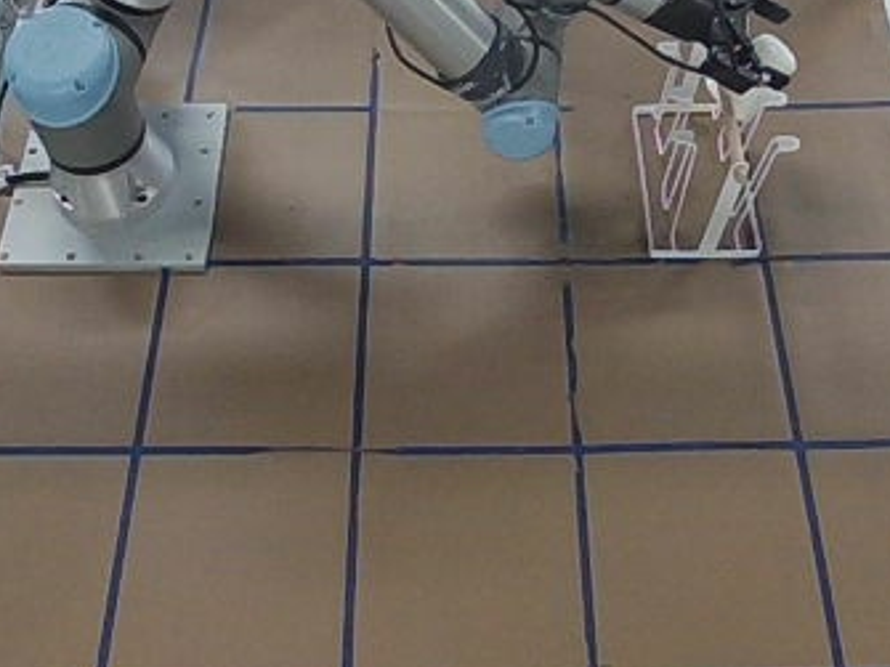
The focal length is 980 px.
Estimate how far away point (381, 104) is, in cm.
130.3
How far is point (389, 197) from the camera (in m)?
1.228
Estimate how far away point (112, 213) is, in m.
1.178
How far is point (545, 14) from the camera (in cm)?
102.7
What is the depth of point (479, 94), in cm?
96.4
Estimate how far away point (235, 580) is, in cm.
99.6
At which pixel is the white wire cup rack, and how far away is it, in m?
(694, 205), 1.206 m
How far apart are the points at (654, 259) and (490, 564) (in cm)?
42.0
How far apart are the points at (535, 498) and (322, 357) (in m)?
0.289
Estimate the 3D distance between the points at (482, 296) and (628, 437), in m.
0.238
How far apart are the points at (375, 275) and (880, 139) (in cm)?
67.4
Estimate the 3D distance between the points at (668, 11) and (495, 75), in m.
0.209
